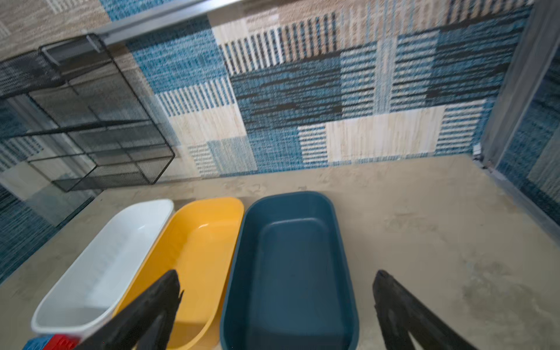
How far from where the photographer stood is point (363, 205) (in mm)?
408

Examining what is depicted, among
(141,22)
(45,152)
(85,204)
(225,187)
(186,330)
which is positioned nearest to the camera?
(186,330)

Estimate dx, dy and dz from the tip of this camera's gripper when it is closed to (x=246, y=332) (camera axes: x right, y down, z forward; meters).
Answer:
(-0.043, 0.159, 0.181)

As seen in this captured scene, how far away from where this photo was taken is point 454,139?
0.466 meters

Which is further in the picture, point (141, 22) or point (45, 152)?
point (45, 152)

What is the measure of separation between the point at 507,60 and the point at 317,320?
0.548 metres

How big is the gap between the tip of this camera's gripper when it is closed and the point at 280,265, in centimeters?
26.9

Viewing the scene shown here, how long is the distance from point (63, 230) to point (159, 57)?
0.574m

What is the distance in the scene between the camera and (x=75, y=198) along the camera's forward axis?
699 millimetres

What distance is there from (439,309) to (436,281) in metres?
0.037

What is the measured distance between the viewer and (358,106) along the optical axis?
459mm

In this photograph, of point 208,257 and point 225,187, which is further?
point 225,187

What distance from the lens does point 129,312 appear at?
68mm

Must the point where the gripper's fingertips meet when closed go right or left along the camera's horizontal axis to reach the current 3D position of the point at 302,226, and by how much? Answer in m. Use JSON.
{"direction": "right", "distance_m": 0.051}

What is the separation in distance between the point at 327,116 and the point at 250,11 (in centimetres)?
26.2

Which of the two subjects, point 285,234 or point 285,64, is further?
point 285,64

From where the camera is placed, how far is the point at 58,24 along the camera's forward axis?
448 millimetres

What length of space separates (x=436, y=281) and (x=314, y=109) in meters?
0.377

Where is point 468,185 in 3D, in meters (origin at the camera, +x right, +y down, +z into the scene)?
(0.383, 0.023, 0.391)

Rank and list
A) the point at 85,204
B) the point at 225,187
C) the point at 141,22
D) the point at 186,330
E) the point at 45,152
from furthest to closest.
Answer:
1. the point at 85,204
2. the point at 45,152
3. the point at 225,187
4. the point at 141,22
5. the point at 186,330

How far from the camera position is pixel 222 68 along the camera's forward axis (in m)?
0.455

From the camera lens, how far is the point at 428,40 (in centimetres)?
37.1

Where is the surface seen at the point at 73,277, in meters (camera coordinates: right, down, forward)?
(-0.383, 0.184, 0.370)

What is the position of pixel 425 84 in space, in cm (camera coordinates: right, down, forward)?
(31.3, -17.5, 41.2)

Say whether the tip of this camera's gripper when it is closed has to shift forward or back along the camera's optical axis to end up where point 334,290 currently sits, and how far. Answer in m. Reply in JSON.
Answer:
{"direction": "forward", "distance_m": 0.203}

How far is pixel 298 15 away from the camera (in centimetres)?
37.9

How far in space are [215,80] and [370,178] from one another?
0.429m
